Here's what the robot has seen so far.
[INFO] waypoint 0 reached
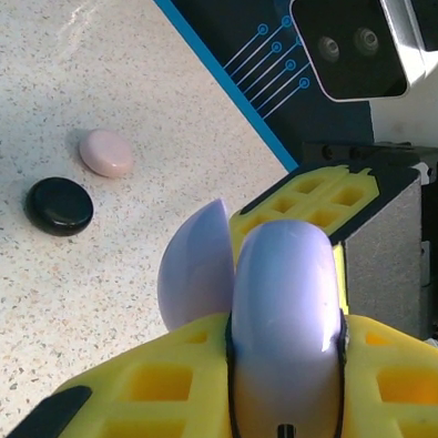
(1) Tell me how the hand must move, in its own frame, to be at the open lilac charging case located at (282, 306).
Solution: left by 0.1 centimetres, up by 2.2 centimetres and back by 1.3 centimetres
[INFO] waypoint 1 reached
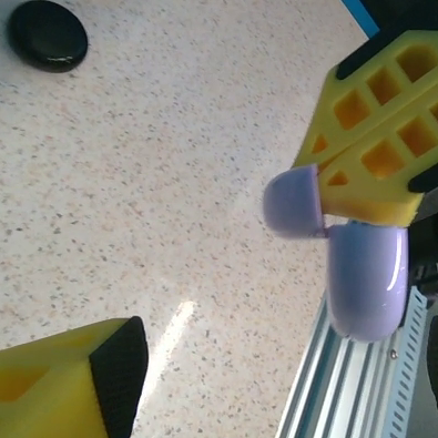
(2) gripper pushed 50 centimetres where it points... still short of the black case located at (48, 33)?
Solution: no
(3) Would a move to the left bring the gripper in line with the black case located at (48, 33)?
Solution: yes
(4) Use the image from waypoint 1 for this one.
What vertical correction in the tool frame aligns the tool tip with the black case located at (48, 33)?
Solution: up by 3.3 centimetres
